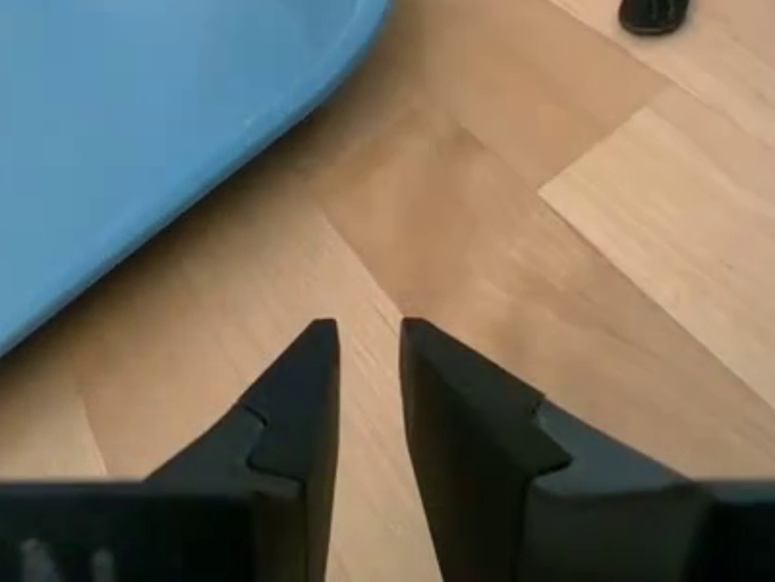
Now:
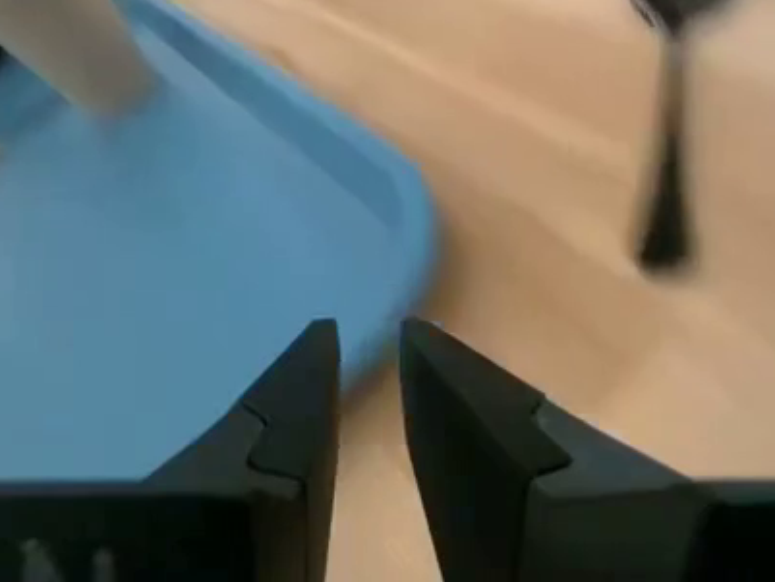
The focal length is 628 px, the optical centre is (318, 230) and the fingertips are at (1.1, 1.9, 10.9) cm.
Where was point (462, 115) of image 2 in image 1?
out of view
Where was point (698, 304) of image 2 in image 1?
[680, 63]
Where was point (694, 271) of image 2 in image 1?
[681, 28]
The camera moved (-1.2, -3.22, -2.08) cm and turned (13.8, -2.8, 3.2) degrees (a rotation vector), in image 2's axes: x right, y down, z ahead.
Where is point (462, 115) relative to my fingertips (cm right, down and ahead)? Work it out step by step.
Match in image 1: out of view, so can't triangulate
Depth by eye ≈ 27.1 cm
Right of the camera = (x - centre x) · depth / focal length = (462 - 318) · 27.1 / 628 = 6.2 cm
Down from the camera = (y - centre y) · depth / focal length = (115 - 230) · 27.1 / 628 = -5.0 cm
Offset = (right, down, depth) - fingertips = (6.2, -5.0, 27.1) - (1.1, 1.9, 10.9) = (5.1, -6.9, 16.2) cm
Would closing now pinch that exact spot? no
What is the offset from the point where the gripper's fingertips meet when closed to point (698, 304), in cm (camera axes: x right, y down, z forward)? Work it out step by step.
Match in image 1: (680, 63)
Lens distortion: small
Corrected for the turn = (680, 63) rotated by (-13.8, 2.8, -3.2) degrees = (702, 195)
Shift in y = 195 - 304 = -109 px
Pixels from centre = 195 - 230 = -35 px
Depth = (focal length · move down - pixels from centre · move ahead) / shift = (628 · (-3.22) - (-35) · (-2.08)) / (-109) = (-2022.16 - 72.8) / (-109) = -2094.96 / (-109) = 19.2 cm
Right of the camera = (x - centre x) · depth / focal length = (698 - 318) · 19.2 / 628 = 11.6 cm
Down from the camera = (y - centre y) · depth / focal length = (304 - 230) · 19.2 / 628 = 2.3 cm
Offset = (right, down, depth) - fingertips = (11.6, 2.3, 19.2) - (1.1, 1.9, 10.9) = (10.5, 0.4, 8.3) cm
Would closing now pinch that exact spot? no
